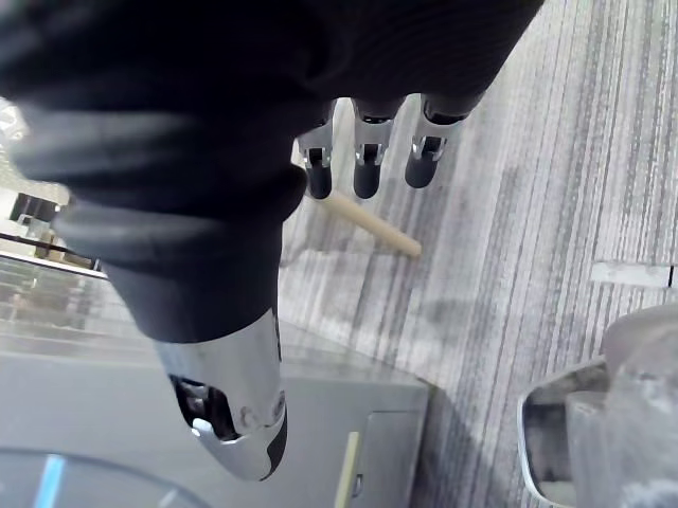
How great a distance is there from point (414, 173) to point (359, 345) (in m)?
0.42

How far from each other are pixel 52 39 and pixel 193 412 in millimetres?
70

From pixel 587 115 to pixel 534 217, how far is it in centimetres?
13.7

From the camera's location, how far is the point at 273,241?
0.212 feet

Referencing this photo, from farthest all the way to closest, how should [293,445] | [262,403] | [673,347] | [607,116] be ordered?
[607,116], [293,445], [673,347], [262,403]

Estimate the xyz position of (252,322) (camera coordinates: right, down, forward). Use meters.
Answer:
(-0.017, 0.012, 0.069)

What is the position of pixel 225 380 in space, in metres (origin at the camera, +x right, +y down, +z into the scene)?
(-0.023, 0.025, 0.070)

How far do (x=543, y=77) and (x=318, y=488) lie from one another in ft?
1.91

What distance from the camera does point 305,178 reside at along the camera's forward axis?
0.219 ft

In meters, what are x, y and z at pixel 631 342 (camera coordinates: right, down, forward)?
(0.143, 0.036, 0.150)

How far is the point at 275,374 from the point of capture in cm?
7.9

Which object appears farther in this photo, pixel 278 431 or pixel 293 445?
pixel 293 445

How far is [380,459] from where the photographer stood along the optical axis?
1.171 ft

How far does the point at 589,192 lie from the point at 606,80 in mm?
148

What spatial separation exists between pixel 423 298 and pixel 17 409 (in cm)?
44.0

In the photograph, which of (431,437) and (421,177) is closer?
(421,177)

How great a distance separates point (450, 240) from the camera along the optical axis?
1.557 ft

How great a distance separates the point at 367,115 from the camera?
14.4cm

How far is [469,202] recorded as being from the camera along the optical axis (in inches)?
18.52

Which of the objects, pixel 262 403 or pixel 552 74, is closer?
pixel 262 403

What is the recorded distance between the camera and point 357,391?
346 millimetres

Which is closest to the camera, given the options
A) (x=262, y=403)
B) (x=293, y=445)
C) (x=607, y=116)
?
(x=262, y=403)

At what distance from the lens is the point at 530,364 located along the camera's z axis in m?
0.35
